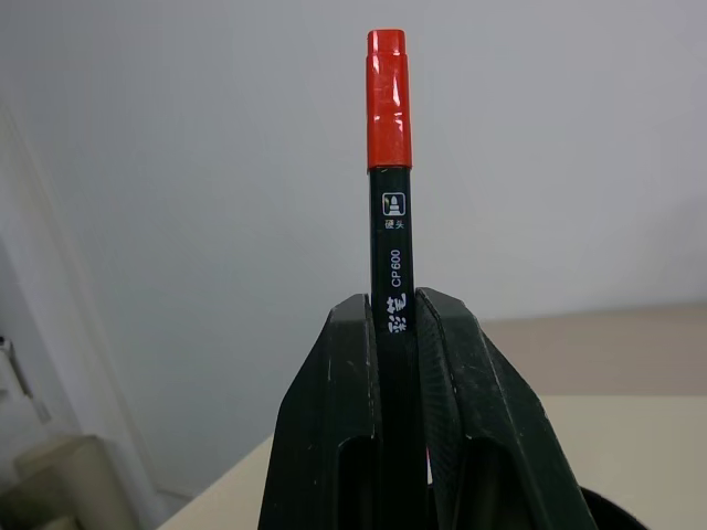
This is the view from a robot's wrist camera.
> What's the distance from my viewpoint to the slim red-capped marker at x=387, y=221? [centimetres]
Depth: 9.8 centimetres.
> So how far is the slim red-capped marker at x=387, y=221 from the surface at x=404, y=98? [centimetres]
approx 3.0 centimetres
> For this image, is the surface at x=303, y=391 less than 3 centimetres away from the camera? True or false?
False.
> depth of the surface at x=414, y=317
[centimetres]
That's 9.4 centimetres.
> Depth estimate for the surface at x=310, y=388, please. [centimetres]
The surface at x=310, y=388 sits about 6.8 centimetres away.
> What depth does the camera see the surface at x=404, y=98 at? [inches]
The camera is 4.0 inches from the surface at x=404, y=98.
